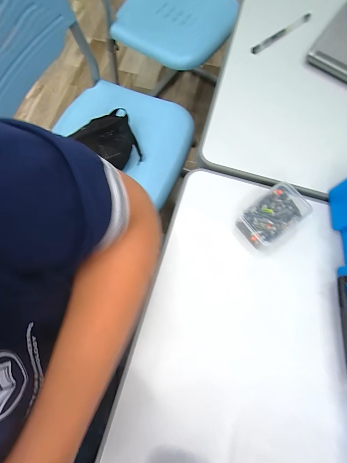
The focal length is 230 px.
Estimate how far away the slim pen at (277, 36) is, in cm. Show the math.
Edge pixels: (251, 52), (311, 15)
True span across the line of sight ≈ 11.5 cm
Span in pixels = √((311 − 251)² + (52 − 15)²) = 70 px
Depth = focal length × true span ÷ span in pixels = 230 × 11.5 ÷ 70 = 37.8 cm
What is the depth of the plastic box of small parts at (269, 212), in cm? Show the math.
Edge pixels: (245, 239), (300, 193)
True span across the line of sight ≈ 8.7 cm
Span in pixels = √((300 − 245)² + (239 − 193)²) = 72 px
Depth = focal length × true span ÷ span in pixels = 230 × 8.7 ÷ 72 = 27.8 cm
